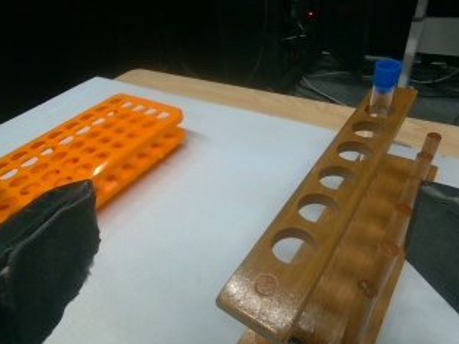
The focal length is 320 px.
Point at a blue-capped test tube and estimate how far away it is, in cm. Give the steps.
Pixel: (386, 72)
Edge pixels: (381, 115), (389, 59)
Size in the image = sqrt((389 - 381)^2 + (115 - 59)^2) = 57 px
True size: about 4.1 cm
Depth = focal length * true size / size in the image = 320 * 4.1 / 57 = 23.0 cm
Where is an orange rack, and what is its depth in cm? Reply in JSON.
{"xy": [104, 147], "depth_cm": 33.0}
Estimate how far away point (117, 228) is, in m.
0.306
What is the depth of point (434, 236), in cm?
7.5
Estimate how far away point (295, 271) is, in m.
0.149
